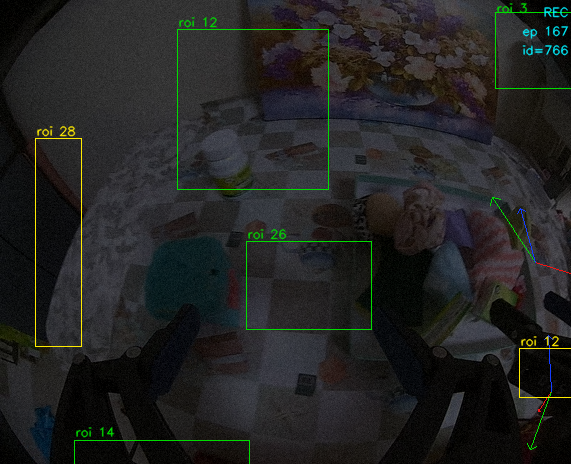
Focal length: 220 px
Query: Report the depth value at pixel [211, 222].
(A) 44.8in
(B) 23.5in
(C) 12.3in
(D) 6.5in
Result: (C)
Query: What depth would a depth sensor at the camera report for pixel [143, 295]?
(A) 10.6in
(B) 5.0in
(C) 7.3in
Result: (A)
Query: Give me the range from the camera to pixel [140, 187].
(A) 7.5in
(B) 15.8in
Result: (B)
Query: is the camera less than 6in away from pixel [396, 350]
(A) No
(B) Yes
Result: (B)
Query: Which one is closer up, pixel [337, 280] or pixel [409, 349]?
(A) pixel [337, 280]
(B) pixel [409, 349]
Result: (B)
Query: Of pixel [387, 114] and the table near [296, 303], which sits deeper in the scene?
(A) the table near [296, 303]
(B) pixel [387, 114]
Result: (B)
